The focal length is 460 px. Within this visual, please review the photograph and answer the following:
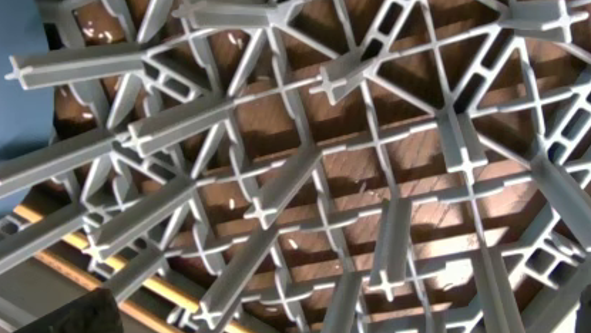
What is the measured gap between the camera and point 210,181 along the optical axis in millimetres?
264

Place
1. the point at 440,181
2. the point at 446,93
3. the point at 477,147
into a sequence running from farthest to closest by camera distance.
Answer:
1. the point at 440,181
2. the point at 446,93
3. the point at 477,147

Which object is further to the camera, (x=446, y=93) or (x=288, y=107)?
(x=288, y=107)

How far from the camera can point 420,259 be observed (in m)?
0.254

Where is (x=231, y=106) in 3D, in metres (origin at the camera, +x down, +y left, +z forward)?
(-0.032, 0.033, 0.244)

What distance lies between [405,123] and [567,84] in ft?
0.259

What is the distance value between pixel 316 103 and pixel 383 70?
0.039 metres

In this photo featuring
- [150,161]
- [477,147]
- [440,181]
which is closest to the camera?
[477,147]

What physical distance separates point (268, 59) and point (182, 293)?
0.492 ft

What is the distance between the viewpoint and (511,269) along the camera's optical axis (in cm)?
23.7

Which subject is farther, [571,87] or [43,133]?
[43,133]

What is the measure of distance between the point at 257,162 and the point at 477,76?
0.124 meters

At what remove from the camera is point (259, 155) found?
260 mm

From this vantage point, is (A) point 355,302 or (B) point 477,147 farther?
(A) point 355,302

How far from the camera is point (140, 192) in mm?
283

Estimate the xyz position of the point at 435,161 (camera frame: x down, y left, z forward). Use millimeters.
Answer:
(-3, -73, 235)

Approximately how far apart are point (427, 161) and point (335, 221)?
0.196 ft

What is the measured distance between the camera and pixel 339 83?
0.603ft

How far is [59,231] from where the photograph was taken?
0.271 m

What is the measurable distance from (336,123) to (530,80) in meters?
0.097

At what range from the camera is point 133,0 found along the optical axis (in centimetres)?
24.9

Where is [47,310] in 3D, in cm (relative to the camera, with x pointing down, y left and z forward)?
(8.3, 14.2, 28.1)

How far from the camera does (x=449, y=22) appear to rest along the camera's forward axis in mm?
212
